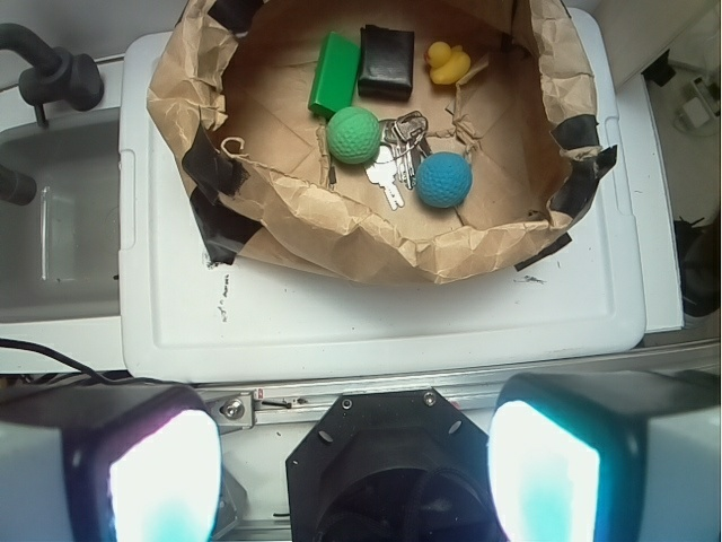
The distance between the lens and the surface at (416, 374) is 0.283 m.
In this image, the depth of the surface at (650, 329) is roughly 0.289 m.
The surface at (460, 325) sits 0.287 m from the camera.
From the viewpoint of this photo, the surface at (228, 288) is 0.287 m away.
